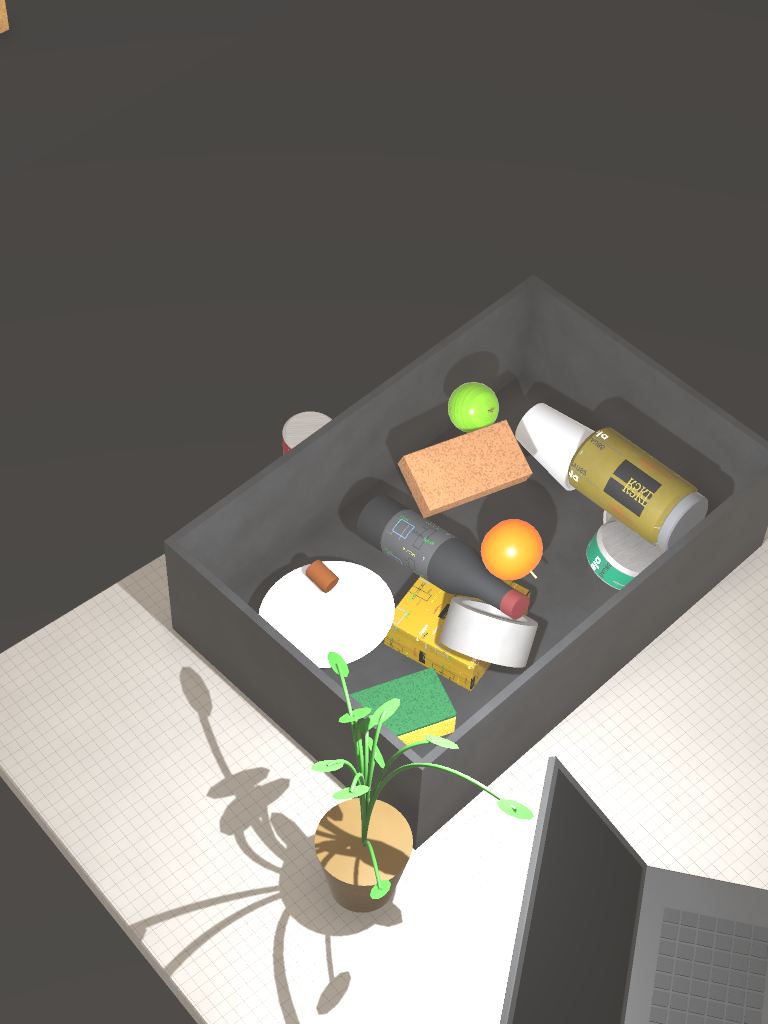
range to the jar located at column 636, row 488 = 2.24 m
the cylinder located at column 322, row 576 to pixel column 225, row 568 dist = 0.11 m
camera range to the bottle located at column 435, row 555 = 2.22 m
